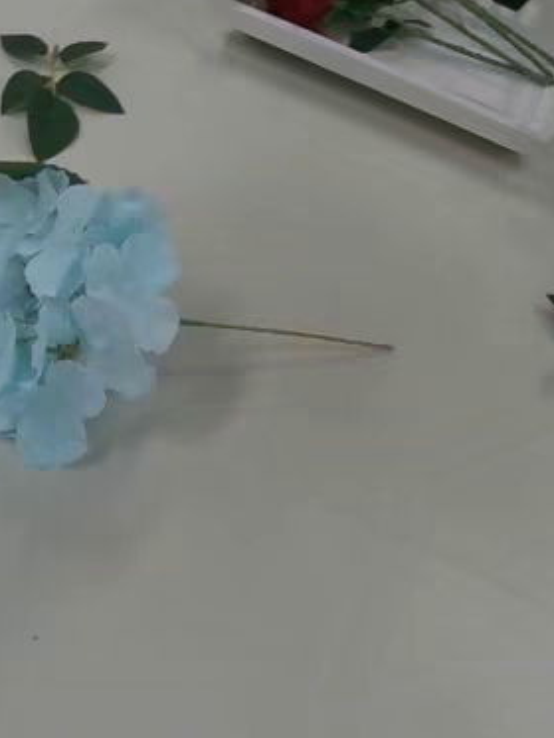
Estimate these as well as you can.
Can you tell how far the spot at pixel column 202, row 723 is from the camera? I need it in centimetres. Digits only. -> 36.6
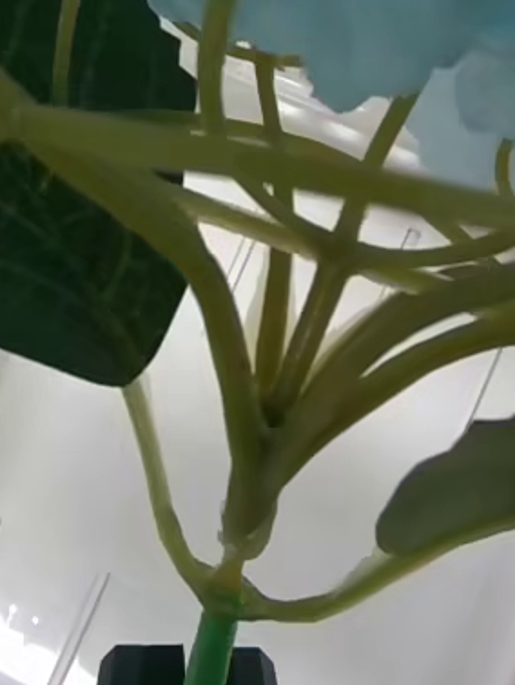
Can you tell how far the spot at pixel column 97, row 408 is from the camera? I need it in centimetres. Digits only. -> 29.4
